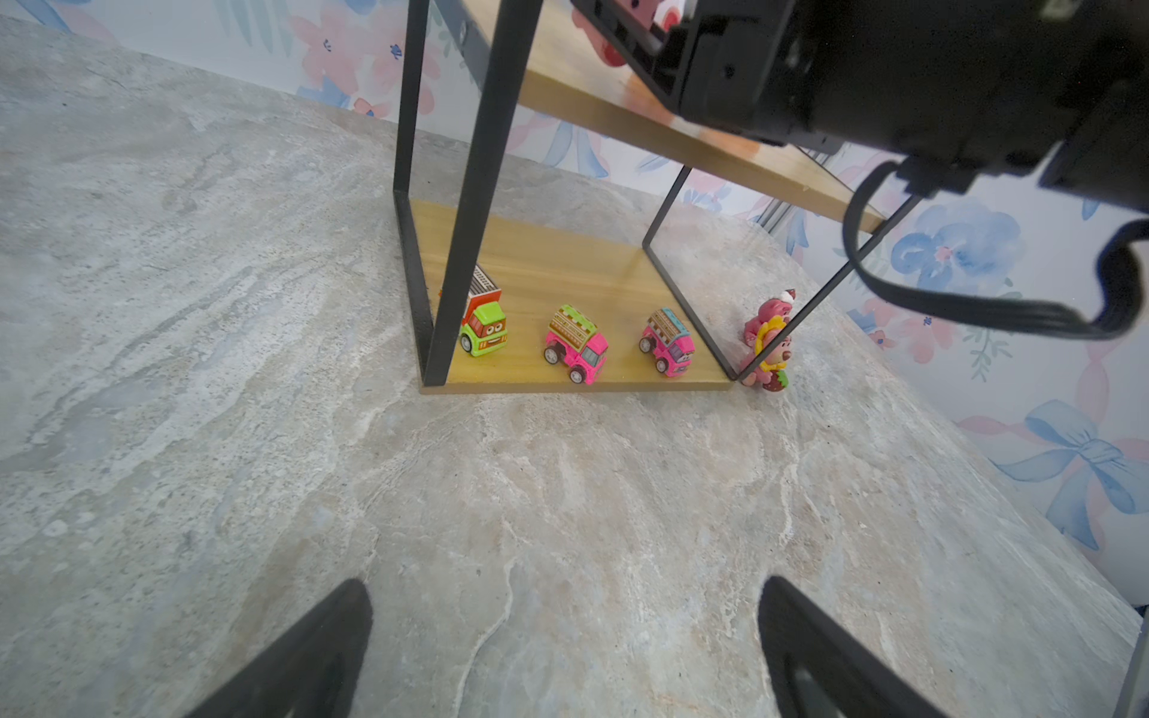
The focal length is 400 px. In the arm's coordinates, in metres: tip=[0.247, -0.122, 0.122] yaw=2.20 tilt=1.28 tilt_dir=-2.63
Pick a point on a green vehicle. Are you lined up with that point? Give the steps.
Green vehicle: at (483, 327)
Going straight down, the gripper lands at: (459, 692)
Error right in the picture ≈ -0.024 m (measured in the arm's xy plane; from this camera angle, the point appears right of the landing spot)
Error up in the picture ≈ 0.171 m
Picture right, in the arm's axes = (cos(yaw), sin(yaw)) = (cos(2.20), sin(2.20)) = (-0.589, 0.808)
Picture up, in the arm's axes = (-sin(yaw), cos(yaw)) = (-0.808, -0.589)
Move = error right × picture right + error up × picture up = -0.024 × (-0.589, 0.808) + 0.171 × (-0.808, -0.589) = (-0.124, -0.120) m
Target = tip + move = (0.247, -0.122) + (-0.124, -0.120) = (0.123, -0.242) m
Distance to move = √((-0.124)² + (-0.120)²) = 0.173 m
Lined up (within 0.02 m)? 0.173 ≥ 0.02, so no
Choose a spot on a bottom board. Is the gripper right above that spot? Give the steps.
Bottom board: at (561, 261)
Going straight down, the gripper lands at: (459, 692)
Error right in the picture ≈ 0.038 m
Error up in the picture ≈ 0.320 m
Picture right, in the arm's axes = (cos(yaw), sin(yaw)) = (cos(2.20), sin(2.20)) = (-0.589, 0.808)
Picture up, in the arm's axes = (-sin(yaw), cos(yaw)) = (-0.808, -0.589)
Move = error right × picture right + error up × picture up = 0.038 × (-0.589, 0.808) + 0.320 × (-0.808, -0.589) = (-0.281, -0.158) m
Target = tip + move = (0.247, -0.122) + (-0.281, -0.158) = (-0.034, -0.280) m
Distance to move = √((-0.281)² + (-0.158)²) = 0.322 m
Lined up (within 0.02 m)? 0.322 ≥ 0.02, so no
